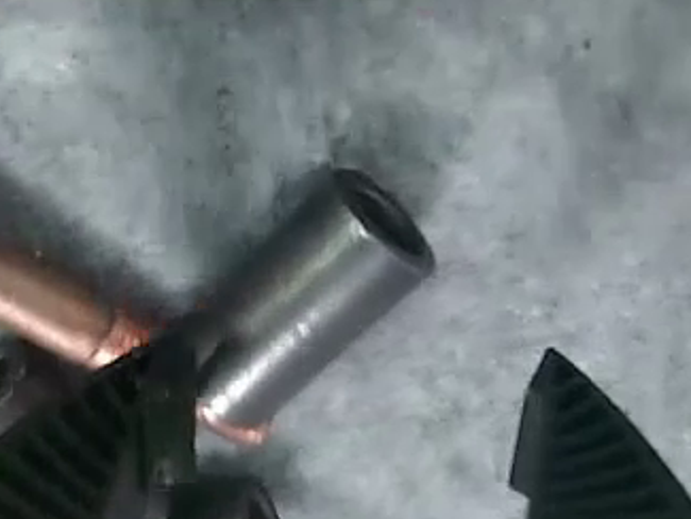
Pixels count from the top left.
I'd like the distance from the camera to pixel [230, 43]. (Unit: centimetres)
~11.7 centimetres
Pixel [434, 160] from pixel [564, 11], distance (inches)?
~1.0 inches
